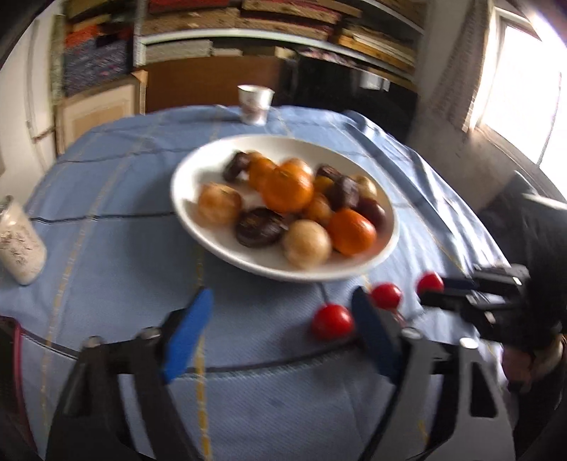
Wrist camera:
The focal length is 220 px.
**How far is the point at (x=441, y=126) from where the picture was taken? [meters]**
Approximately 1.101 m

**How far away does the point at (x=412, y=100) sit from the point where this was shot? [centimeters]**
Approximately 116.0 cm

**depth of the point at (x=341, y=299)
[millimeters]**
Approximately 185 mm

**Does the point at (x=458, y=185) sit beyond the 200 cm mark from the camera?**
No

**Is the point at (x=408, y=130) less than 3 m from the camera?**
Yes

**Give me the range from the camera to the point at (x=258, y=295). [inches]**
Approximately 7.0 in

